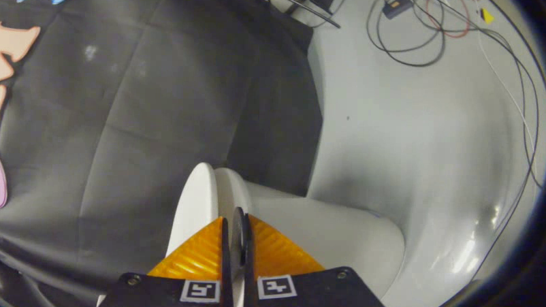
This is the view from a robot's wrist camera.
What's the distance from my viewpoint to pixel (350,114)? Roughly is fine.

Approx. 72 centimeters.

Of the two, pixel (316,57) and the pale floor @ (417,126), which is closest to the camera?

The pale floor @ (417,126).

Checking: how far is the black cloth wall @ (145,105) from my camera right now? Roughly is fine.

Approx. 55 centimeters.

